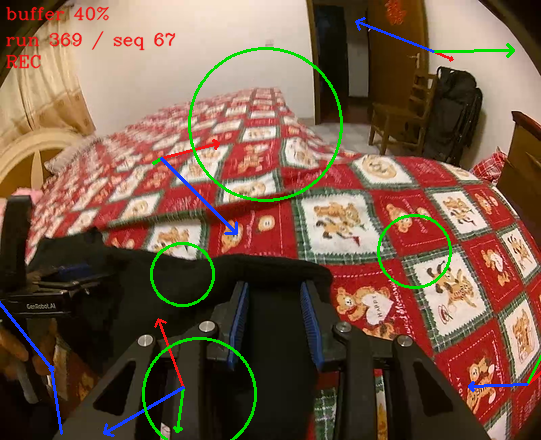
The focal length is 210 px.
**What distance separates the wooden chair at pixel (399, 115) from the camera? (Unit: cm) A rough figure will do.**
120 cm

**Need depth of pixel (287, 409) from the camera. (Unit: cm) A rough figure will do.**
8 cm

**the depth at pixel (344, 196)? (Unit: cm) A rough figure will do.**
22 cm

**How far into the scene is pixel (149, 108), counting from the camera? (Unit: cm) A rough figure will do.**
164 cm

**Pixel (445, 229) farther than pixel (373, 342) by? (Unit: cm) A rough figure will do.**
11 cm

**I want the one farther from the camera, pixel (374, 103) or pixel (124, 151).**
pixel (374, 103)

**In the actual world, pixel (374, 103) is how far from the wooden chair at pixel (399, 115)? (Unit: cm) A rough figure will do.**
32 cm

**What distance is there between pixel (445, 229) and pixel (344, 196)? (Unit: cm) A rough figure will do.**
14 cm

